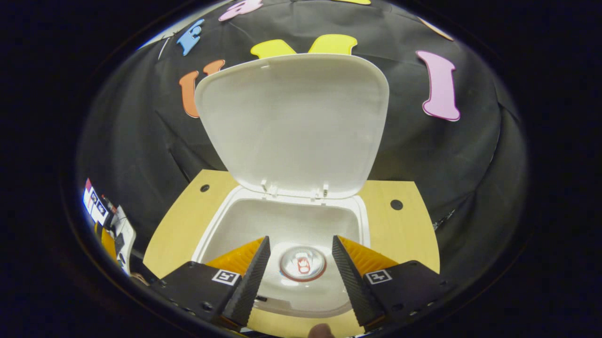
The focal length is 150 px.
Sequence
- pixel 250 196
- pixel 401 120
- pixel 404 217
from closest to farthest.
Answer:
pixel 250 196 → pixel 401 120 → pixel 404 217

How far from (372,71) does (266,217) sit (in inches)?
10.54

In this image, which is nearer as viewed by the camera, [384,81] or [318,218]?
[384,81]

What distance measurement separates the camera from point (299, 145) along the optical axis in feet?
0.497

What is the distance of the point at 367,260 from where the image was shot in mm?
86

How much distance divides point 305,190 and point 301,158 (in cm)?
6.1

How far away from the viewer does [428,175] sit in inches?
18.99

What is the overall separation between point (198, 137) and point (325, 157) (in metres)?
0.715

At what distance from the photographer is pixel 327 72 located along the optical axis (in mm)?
89

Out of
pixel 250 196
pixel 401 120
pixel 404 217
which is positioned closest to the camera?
pixel 250 196

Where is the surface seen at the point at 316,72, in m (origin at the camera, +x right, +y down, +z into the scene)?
(0.011, -0.090, 0.091)

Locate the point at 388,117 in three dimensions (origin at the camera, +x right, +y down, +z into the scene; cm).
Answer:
(27.0, -20.3, 38.1)

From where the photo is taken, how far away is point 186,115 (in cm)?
52.1

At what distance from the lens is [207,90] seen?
0.106 meters

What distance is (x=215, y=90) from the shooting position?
107mm

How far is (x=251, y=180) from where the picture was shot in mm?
210

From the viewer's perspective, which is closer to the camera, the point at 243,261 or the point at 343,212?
the point at 243,261

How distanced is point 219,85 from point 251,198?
17.9 cm

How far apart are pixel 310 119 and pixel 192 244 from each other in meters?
0.605

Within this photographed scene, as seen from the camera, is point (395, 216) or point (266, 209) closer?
point (266, 209)

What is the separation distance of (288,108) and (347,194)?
14.0 centimetres

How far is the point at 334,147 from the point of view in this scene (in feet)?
0.479

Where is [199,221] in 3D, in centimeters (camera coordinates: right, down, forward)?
(-41.3, 21.8, 47.2)
